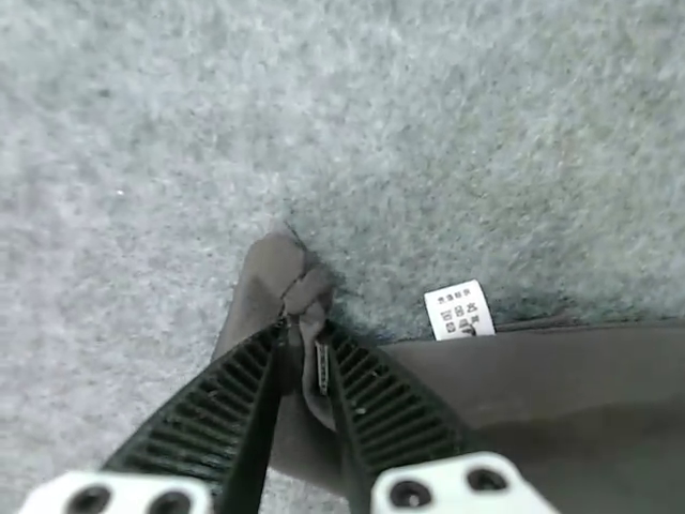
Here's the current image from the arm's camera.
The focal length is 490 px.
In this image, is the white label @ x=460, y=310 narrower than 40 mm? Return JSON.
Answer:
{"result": true}
